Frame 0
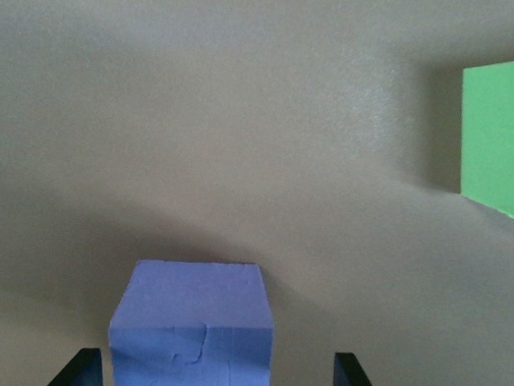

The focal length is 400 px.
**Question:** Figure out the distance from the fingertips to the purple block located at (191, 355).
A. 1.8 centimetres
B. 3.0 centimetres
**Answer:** B.

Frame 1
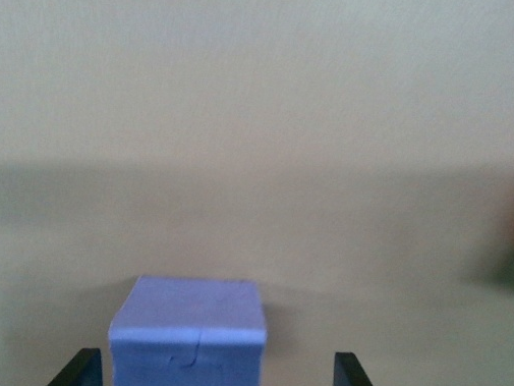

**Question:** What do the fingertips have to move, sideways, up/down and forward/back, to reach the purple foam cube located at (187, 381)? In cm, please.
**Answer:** left by 1.2 centimetres, down by 0.1 centimetres, back by 0.7 centimetres

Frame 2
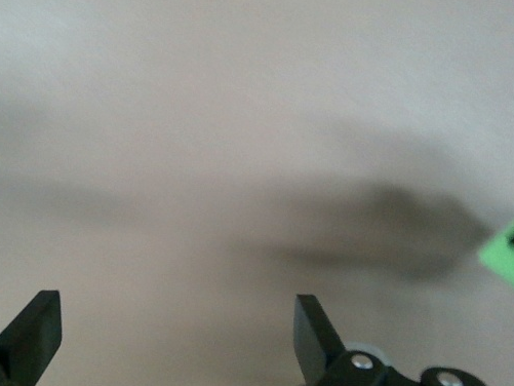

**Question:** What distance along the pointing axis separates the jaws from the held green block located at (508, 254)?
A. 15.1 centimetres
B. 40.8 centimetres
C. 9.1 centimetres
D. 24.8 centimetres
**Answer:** C.

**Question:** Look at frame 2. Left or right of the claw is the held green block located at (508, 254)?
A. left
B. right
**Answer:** B.

